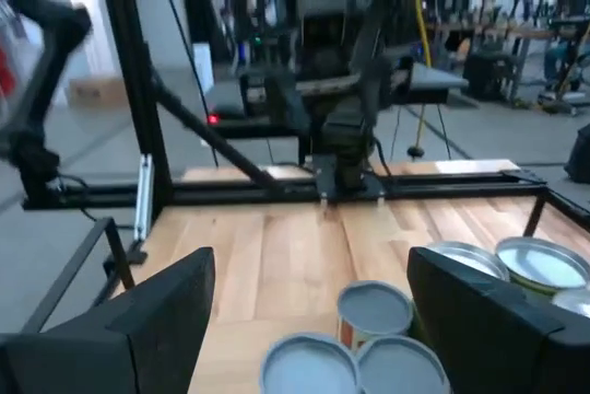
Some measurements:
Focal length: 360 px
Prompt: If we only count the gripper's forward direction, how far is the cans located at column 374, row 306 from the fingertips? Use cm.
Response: 16.3cm

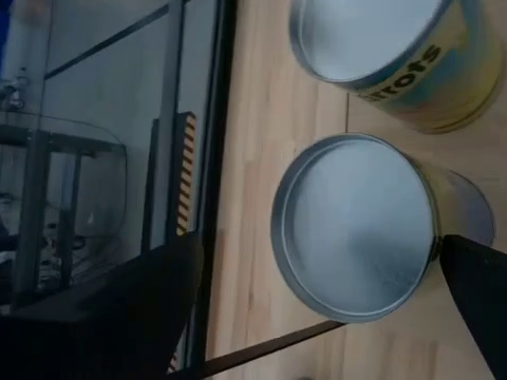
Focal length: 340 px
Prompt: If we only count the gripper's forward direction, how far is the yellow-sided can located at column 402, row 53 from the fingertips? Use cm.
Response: 3.1cm

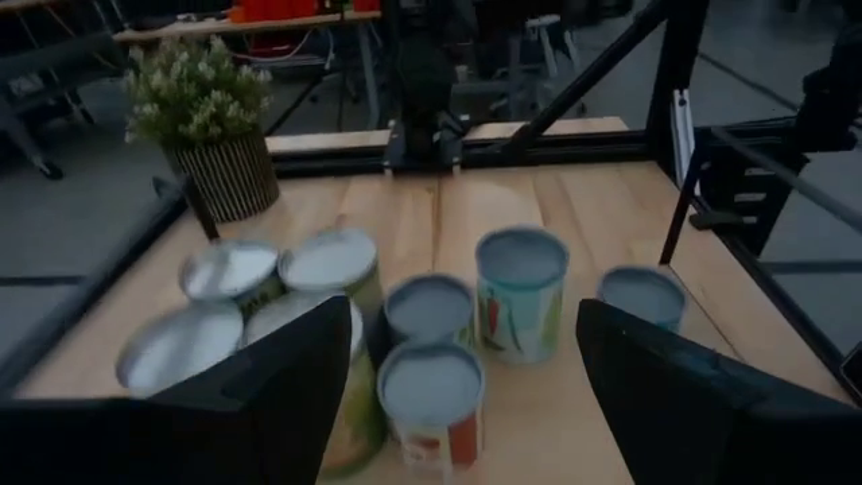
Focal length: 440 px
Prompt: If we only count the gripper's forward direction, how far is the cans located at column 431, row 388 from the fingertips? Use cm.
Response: 12.7cm

